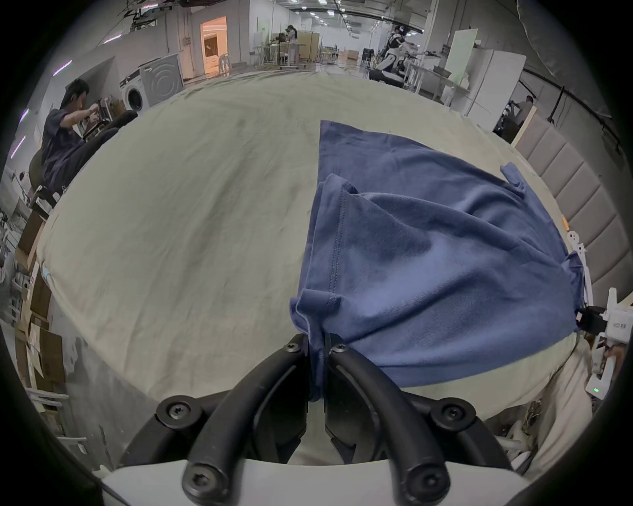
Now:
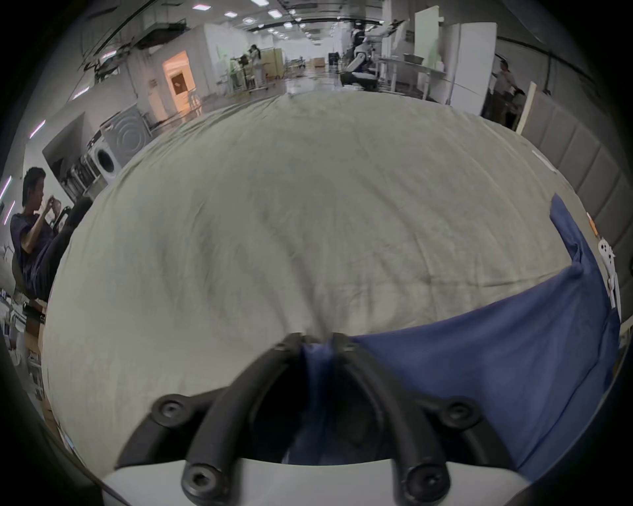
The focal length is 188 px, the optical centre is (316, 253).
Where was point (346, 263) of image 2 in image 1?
[357, 120]
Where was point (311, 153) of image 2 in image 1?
[344, 97]
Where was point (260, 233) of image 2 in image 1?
[319, 109]
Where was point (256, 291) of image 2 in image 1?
[318, 118]
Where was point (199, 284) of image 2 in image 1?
[287, 115]
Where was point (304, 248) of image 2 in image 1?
[340, 114]
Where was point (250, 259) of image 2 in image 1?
[315, 113]
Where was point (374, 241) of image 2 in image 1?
[370, 120]
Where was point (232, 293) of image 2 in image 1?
[306, 117]
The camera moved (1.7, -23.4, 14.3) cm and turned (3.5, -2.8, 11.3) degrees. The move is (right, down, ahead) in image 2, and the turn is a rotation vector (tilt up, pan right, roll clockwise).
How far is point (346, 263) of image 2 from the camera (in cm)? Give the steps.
Match in image 1: (357, 120)
Lens distortion: too large to triangulate
Depth ≈ 13.8 cm
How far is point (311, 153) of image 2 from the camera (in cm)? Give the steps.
Match in image 1: (344, 97)
Lens distortion: too large to triangulate
Depth ≈ 23.0 cm
